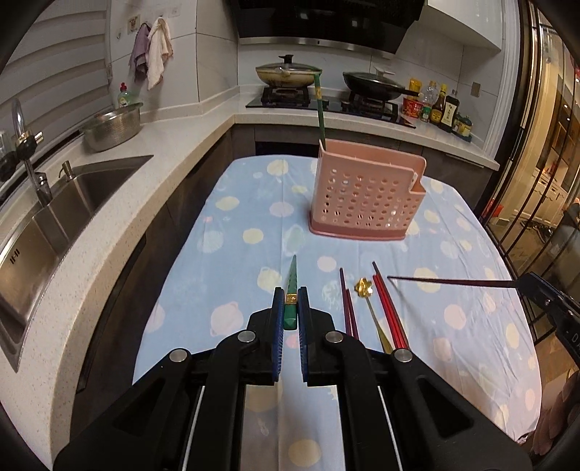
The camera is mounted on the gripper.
Between the spot at [197, 232] and the spot at [400, 79], the one that comes first in depth is the spot at [197, 232].
Checking the spot at [387, 123] against the spot at [261, 301], the farther from the camera turns out to be the spot at [387, 123].
From the look of it, the spot at [236, 116] is 0.739 metres from the camera.
Measured point to point, the spot at [197, 232] and the spot at [261, 301] are 0.173 metres apart.
Looking through the camera, the spot at [153, 242] is about 0.371 metres away.
In this image, the depth of the spot at [387, 268] is roughly 0.328 metres.
The 3D distance between the spot at [387, 123] and the spot at [153, 242] comes to 0.933 metres.
